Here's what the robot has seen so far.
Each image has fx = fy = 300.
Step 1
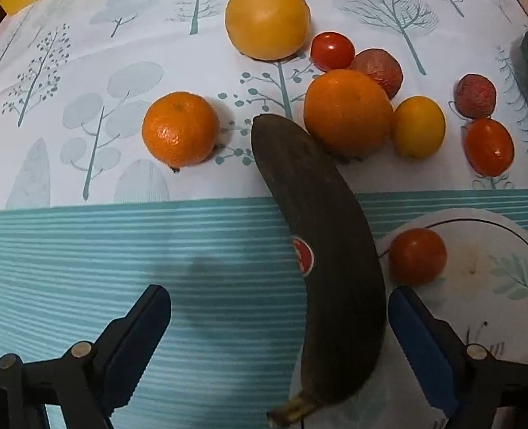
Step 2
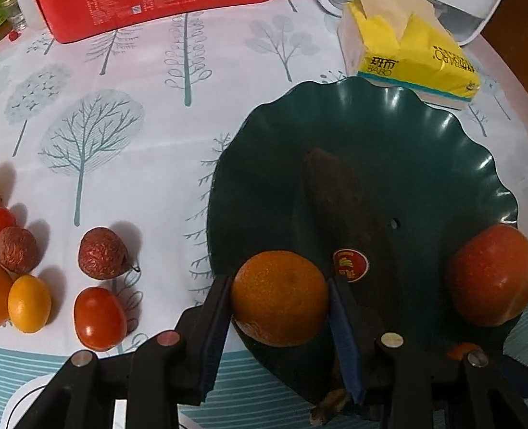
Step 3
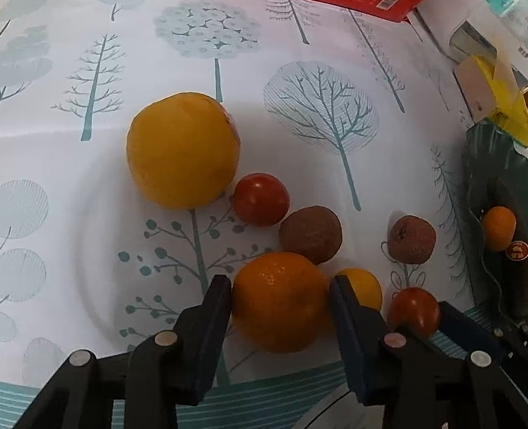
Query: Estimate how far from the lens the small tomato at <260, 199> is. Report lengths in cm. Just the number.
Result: 14.0
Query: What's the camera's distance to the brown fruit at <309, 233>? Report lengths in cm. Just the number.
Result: 13.5
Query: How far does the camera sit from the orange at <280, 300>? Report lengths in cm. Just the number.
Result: 11.0
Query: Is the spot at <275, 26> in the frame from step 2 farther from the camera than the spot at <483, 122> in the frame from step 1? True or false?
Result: true
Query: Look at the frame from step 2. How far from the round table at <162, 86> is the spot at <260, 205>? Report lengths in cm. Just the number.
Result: 14.6
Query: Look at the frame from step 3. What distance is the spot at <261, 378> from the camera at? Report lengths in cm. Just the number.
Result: 13.2
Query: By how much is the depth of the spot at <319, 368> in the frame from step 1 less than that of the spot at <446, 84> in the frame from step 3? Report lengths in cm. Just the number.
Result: 18.9
